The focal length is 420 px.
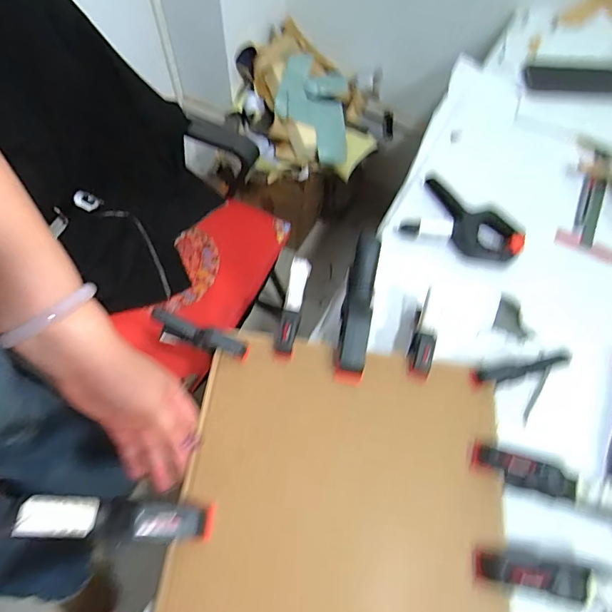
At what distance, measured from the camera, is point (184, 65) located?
1093 mm

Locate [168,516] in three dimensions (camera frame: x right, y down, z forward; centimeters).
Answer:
(-12.0, 18.5, 36.8)

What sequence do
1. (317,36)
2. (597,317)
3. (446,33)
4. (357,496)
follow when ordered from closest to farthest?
(357,496) → (597,317) → (446,33) → (317,36)

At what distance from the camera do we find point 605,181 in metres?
0.614

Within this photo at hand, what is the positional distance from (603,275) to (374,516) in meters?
0.441

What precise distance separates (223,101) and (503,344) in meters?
0.950

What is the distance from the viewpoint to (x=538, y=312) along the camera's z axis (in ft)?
1.802

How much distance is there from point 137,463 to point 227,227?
0.636 meters

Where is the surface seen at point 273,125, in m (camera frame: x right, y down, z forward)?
(-0.081, -0.452, 1.054)

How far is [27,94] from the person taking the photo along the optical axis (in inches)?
29.09

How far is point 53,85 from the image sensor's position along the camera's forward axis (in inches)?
29.34

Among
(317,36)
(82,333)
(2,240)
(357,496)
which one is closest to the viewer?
(2,240)

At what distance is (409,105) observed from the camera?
146.3 cm

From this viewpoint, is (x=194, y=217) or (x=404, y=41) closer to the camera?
(x=194, y=217)

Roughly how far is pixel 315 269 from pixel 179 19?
0.764 meters

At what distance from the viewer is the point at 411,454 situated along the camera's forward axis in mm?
462

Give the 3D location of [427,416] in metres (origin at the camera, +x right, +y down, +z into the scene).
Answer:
(0.135, 0.122, 0.466)

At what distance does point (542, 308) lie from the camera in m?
0.553

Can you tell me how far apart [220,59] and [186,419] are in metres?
0.956

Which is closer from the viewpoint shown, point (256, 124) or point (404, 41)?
point (256, 124)

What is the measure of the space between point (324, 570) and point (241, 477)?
0.124 metres

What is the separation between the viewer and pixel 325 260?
1381mm

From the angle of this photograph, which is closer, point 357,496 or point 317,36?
point 357,496
